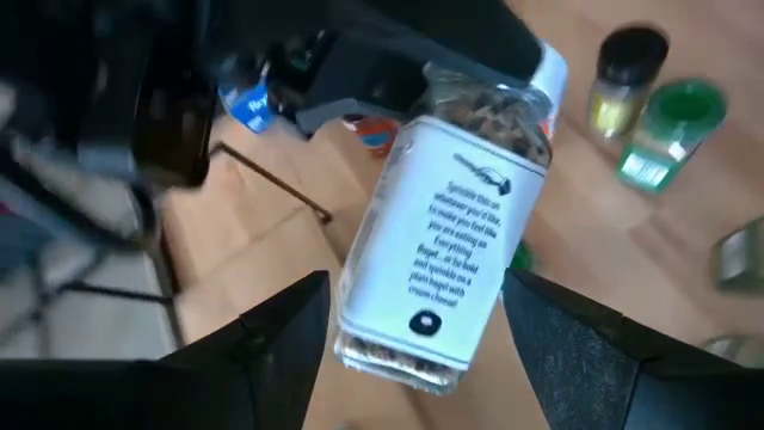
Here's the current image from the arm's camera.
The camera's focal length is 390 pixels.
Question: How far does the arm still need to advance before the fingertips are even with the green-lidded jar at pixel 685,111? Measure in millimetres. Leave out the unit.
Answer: 170

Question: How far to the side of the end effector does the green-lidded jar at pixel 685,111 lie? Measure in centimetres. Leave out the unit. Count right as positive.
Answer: 19.2

